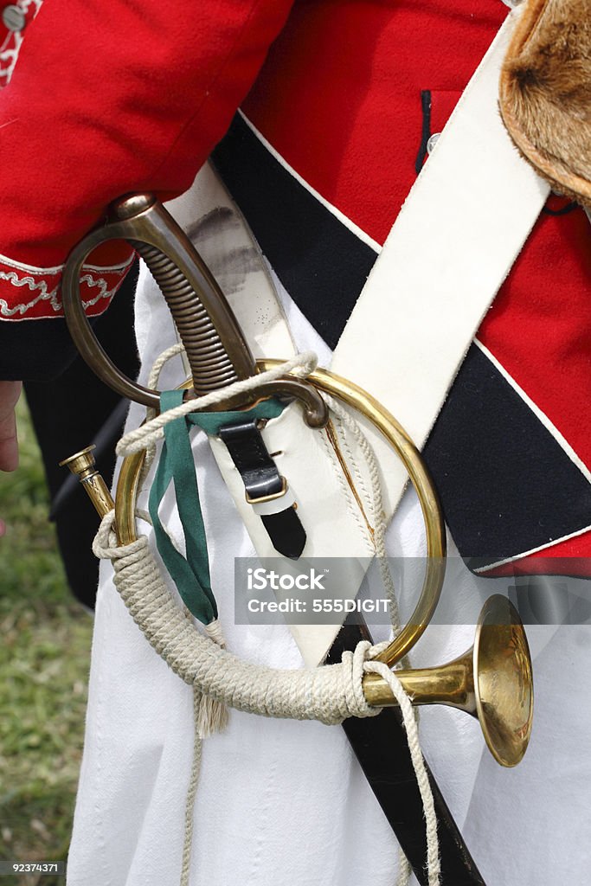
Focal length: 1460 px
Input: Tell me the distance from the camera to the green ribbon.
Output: Measured from the camera, the green ribbon is 96.7cm away.
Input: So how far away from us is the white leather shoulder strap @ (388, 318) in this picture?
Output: From the viewpoint of this photo, the white leather shoulder strap @ (388, 318) is 93.7cm away.
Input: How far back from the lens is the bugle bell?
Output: From the lens, the bugle bell is about 92.2cm away.
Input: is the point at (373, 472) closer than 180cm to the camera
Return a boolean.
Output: true
